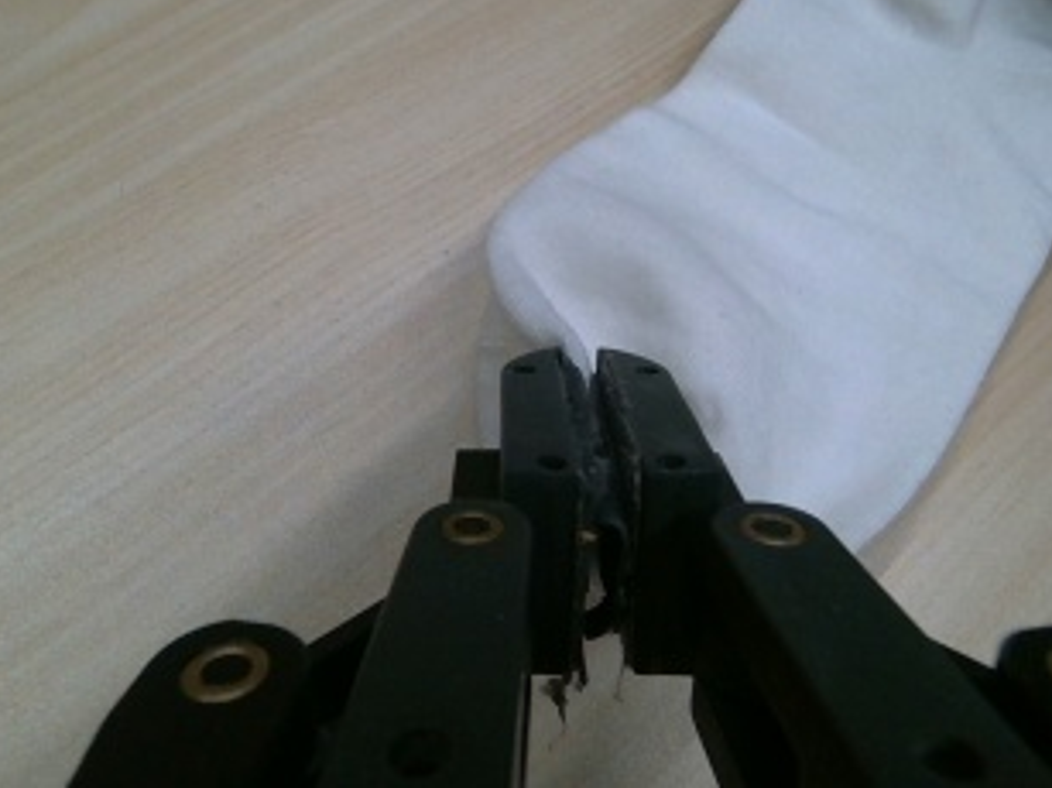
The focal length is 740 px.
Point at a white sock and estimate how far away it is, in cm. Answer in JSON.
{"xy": [786, 238], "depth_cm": 13.2}
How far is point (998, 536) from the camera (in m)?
0.13
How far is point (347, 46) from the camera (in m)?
0.16
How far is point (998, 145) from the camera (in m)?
0.16
